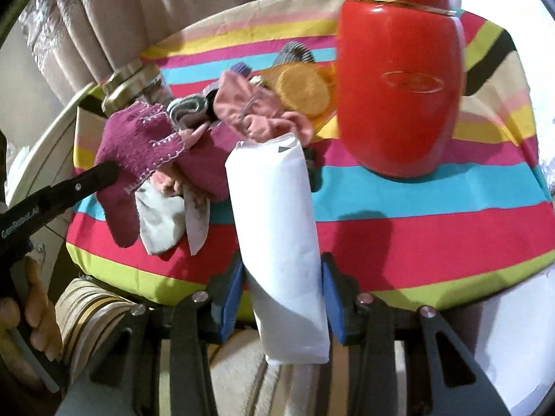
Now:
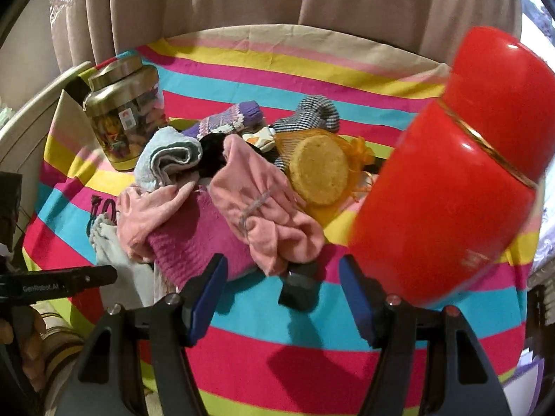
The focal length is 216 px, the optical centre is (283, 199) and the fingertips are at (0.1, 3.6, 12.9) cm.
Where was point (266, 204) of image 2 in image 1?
[256, 104]
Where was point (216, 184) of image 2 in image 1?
[218, 100]
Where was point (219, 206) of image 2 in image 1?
[222, 116]
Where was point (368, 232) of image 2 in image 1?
[346, 117]
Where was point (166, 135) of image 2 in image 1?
[178, 103]
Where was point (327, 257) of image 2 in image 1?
[324, 148]
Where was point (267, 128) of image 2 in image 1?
[256, 76]
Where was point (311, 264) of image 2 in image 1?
[307, 149]
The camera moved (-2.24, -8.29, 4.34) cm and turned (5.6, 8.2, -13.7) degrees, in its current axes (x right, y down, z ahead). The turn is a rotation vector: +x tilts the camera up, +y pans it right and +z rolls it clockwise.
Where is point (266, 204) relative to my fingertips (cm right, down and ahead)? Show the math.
Same point in image 1: (256, 104)
Lens distortion: too large to triangulate
Estimated depth ~ 15.4 cm
Right of the camera = (x - centre x) * depth / focal length = (266 - 283) * 15.4 / 216 = -1.2 cm
Down from the camera = (y - centre y) * depth / focal length = (204 - 199) * 15.4 / 216 = 0.4 cm
Offset = (right, down, depth) - fingertips = (-1.2, 0.4, 15.4) - (0.1, 3.6, 12.9) = (-1.3, -3.2, 2.5) cm
Would closing now pinch that exact spot? no
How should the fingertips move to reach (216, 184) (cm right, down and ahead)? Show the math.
Same point in image 1: (218, 100)
Lens distortion: too large to triangulate
Estimated depth ~ 14.6 cm
Right of the camera ~ -4.7 cm
Down from the camera ~ -1.1 cm
Offset = (right, down, depth) - fingertips = (-4.7, -1.1, 14.6) - (0.1, 3.6, 12.9) = (-4.8, -4.7, 1.7) cm
Would closing now pinch that exact spot? no
